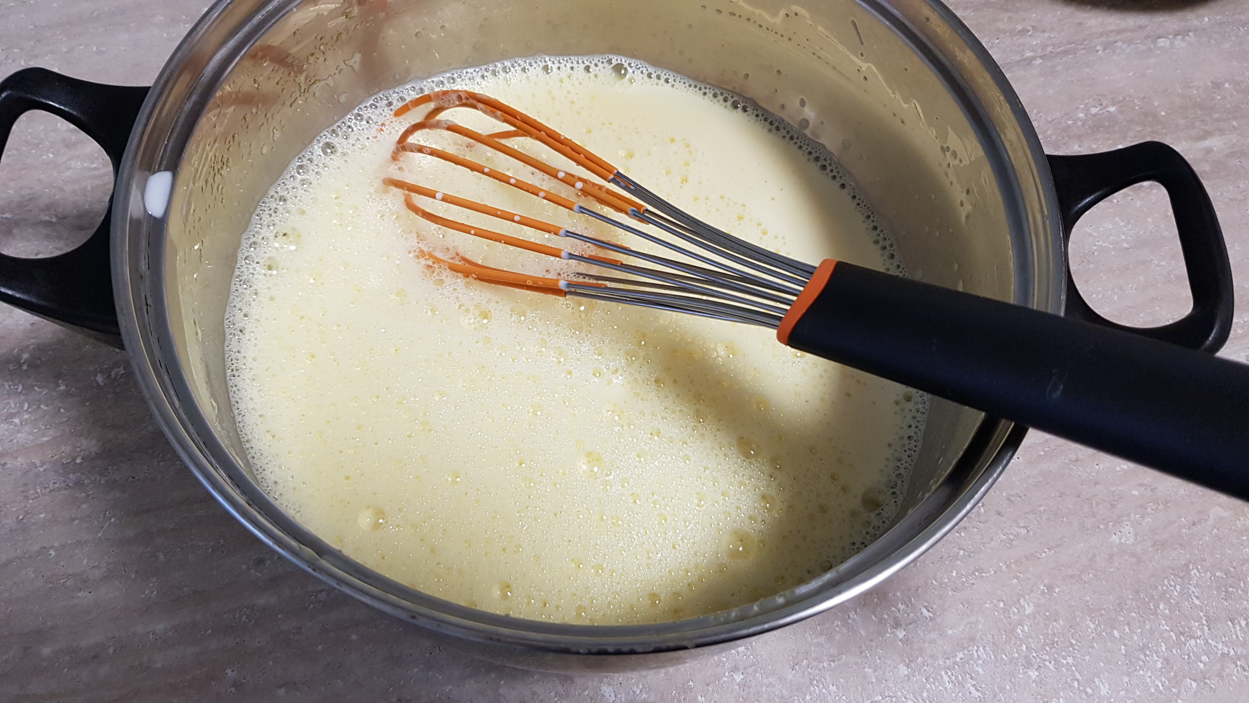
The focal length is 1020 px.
Between the black pot handle at x=1188, y=221 and the foamy custard mixture at x=561, y=382, how far is it? Report lengths in m. Digits only.
Answer:
0.179
What is the longest dimension of the metal whisk wire at x=651, y=285? Report lengths in m. Digits only.
Answer:
0.125
How wide is the foamy custard mixture at x=561, y=382 from the gripper's point of view? Report lengths in m. Digits only.
Answer:
0.220
Find which of the foamy custard mixture at x=561, y=382 and the black pot handle at x=1188, y=221 lies farther from the camera.
Answer:
foamy custard mixture
